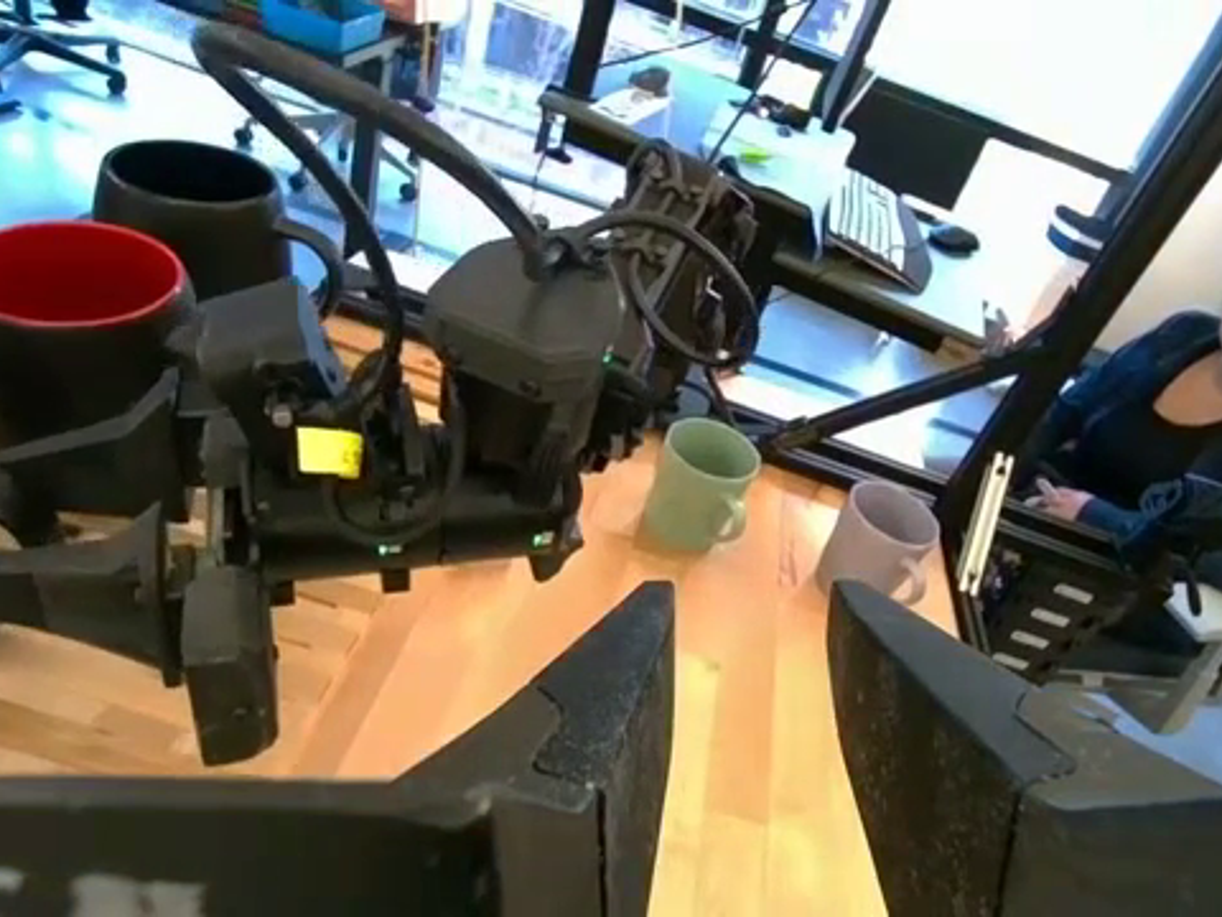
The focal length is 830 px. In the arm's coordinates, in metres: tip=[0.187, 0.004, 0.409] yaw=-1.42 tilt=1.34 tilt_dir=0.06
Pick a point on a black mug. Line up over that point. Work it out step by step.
Black mug: at (67, 301)
Spot straight below the gripper: below the image
Offset right in the image ≈ -0.261 m
Offset up in the image ≈ 0.293 m
Image right, in the arm's axes = (cos(yaw), sin(yaw)) = (cos(-1.42), sin(-1.42)) = (0.150, -0.989)
Image up, in the arm's axes = (-sin(yaw), cos(yaw)) = (0.989, 0.150)
Move = offset right × image right + offset up × image up = -0.261 × (0.150, -0.989) + 0.293 × (0.989, 0.150) = (0.251, 0.302) m
Target = tip + move = (0.187, 0.004) + (0.251, 0.302) = (0.438, 0.306) m
Distance to move = √(0.251² + 0.302²) = 0.393 m
Already lined up (within 0.02 m)? 0.393 ≥ 0.02, so no
